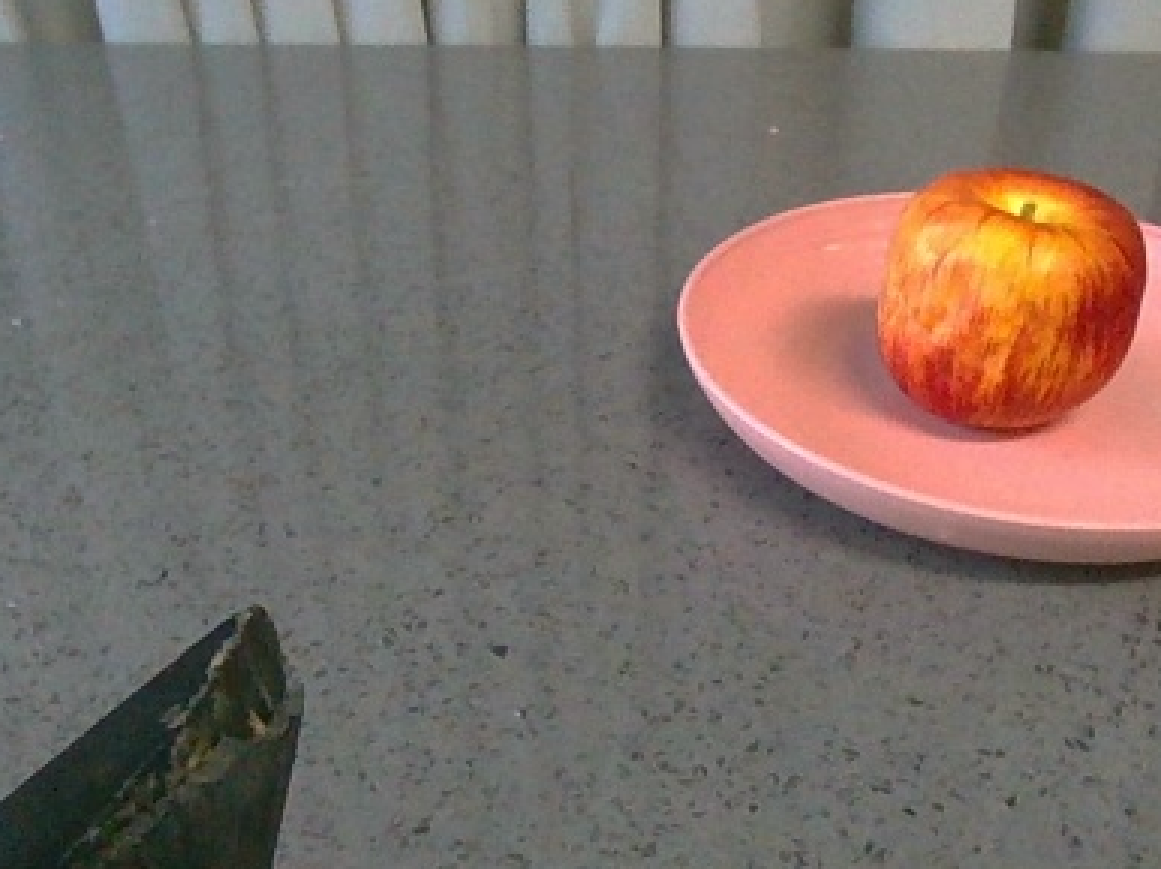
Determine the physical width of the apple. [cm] 6.5
